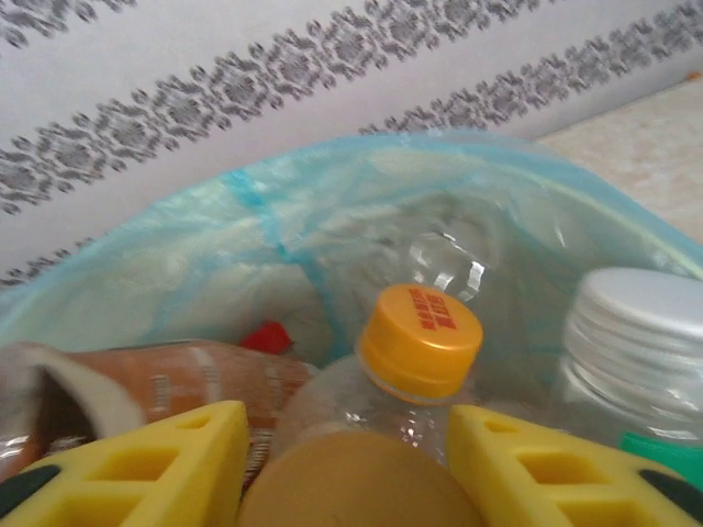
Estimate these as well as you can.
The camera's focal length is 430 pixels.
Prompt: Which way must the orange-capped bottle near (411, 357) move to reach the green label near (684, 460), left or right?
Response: right

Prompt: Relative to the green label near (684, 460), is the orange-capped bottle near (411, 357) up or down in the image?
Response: up

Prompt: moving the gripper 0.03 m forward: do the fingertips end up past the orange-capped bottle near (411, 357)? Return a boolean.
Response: true

